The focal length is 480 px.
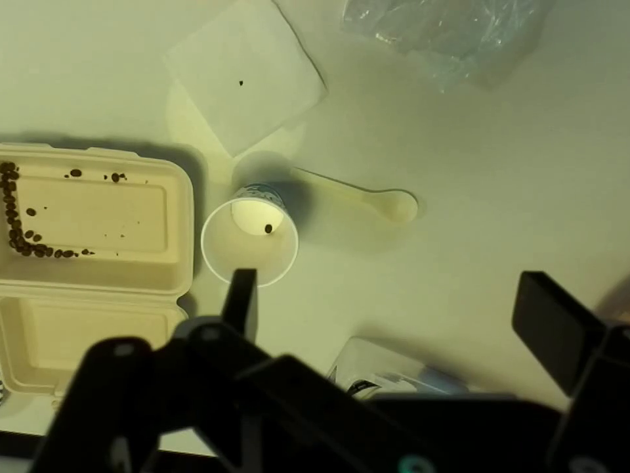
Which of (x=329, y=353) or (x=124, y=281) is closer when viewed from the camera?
(x=124, y=281)

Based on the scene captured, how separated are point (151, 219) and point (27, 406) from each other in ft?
1.070

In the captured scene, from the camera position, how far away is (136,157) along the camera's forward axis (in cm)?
48.3

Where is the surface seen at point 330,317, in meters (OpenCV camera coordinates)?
(0.019, 0.099, 0.590)

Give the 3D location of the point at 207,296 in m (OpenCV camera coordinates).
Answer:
(-0.130, 0.073, 0.574)

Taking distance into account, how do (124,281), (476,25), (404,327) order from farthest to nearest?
(404,327), (124,281), (476,25)

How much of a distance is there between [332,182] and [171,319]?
0.820 ft

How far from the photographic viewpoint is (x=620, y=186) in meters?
0.544

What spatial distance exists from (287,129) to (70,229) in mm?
269

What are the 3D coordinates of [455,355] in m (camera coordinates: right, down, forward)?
(0.177, 0.150, 0.616)

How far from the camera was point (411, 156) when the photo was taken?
0.522 metres

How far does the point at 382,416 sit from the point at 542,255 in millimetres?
553

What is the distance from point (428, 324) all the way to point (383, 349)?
0.064 metres

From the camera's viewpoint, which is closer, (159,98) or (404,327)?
(159,98)

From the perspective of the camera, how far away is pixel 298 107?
0.499m

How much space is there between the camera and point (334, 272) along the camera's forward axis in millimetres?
568

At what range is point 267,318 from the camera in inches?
23.13

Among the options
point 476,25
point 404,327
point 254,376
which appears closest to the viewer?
point 254,376

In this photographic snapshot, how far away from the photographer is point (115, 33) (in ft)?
1.534

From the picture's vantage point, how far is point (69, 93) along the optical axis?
0.487m

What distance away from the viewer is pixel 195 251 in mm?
550

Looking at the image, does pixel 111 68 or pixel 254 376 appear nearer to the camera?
pixel 254 376

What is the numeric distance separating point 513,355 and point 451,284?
0.133m
